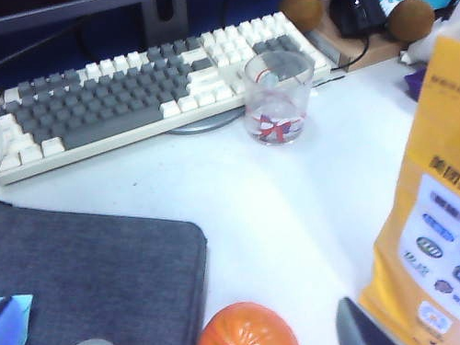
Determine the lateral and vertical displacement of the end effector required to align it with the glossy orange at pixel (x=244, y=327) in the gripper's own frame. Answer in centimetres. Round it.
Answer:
The sideways and vertical offset from the gripper's axis to the glossy orange at pixel (x=244, y=327) is 3 centimeters to the right and 18 centimeters down.
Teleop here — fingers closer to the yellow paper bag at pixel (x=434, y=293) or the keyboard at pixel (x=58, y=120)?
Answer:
It would be the yellow paper bag.
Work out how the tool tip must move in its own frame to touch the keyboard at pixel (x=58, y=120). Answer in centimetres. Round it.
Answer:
In the end effector's own frame, reaching the keyboard at pixel (x=58, y=120) takes a move of 18 centimeters to the left, 15 centimeters down and 38 centimeters forward.
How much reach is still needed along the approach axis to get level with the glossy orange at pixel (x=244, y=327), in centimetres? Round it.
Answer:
12 centimeters forward.
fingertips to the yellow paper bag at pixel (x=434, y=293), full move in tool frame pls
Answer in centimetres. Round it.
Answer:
Move the gripper 14 centimeters to the right, 13 centimeters down and 12 centimeters forward.
